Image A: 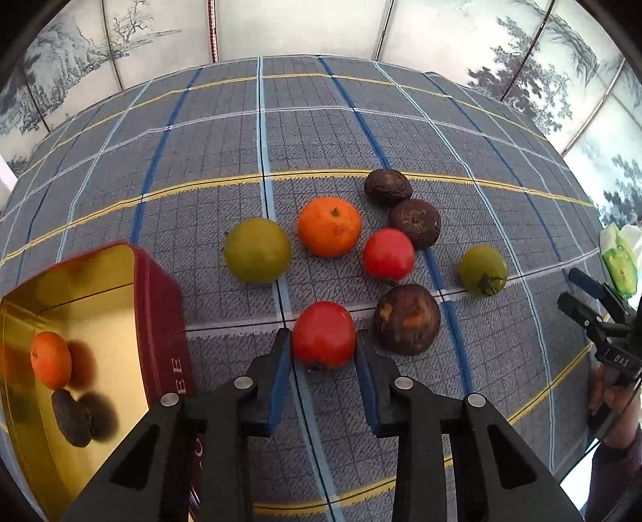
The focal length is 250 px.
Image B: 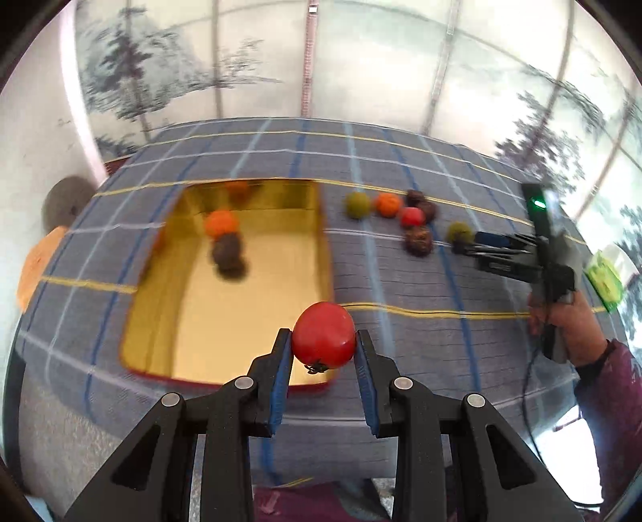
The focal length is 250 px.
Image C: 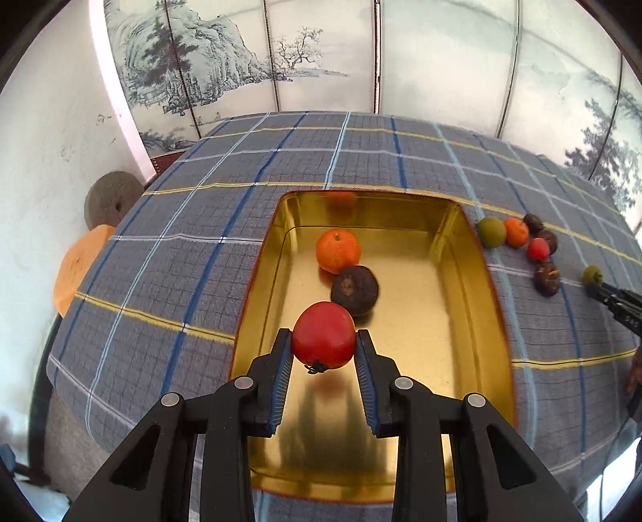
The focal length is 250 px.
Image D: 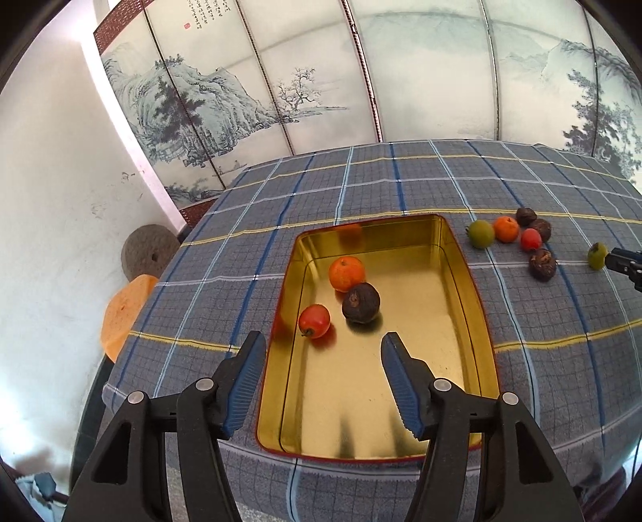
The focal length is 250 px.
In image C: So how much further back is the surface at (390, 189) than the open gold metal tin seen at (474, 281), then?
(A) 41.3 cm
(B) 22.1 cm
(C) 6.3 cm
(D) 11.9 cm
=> D
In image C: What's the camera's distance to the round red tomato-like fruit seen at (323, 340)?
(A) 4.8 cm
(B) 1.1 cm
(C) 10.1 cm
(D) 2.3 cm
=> C
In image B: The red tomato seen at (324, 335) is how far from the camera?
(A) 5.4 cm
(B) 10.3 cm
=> B
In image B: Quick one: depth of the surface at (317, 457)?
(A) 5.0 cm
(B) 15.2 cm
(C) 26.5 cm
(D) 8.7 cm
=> B
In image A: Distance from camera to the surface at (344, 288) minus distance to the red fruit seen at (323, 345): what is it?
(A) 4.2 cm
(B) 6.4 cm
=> A
